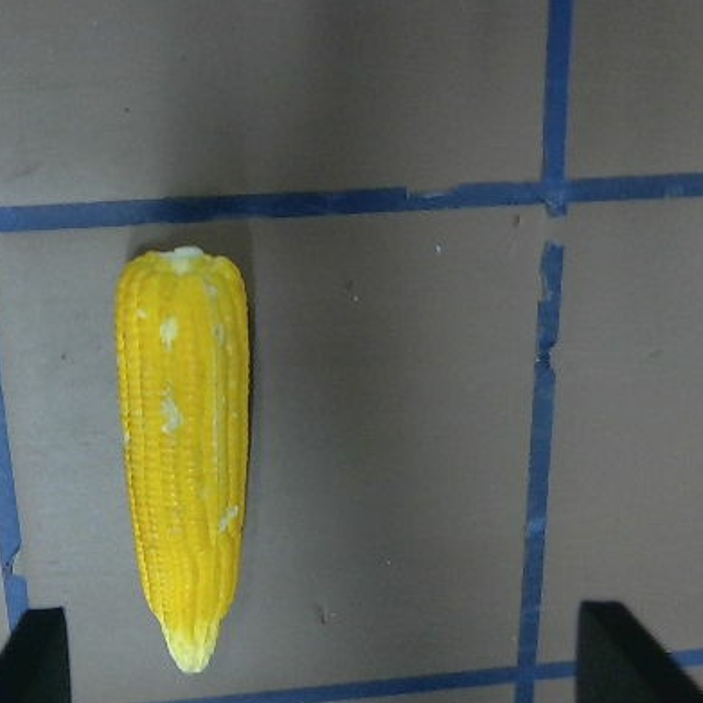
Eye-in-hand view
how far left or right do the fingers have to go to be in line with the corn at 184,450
Left 3.9 cm.

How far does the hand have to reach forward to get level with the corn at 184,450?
Approx. 15.8 cm.

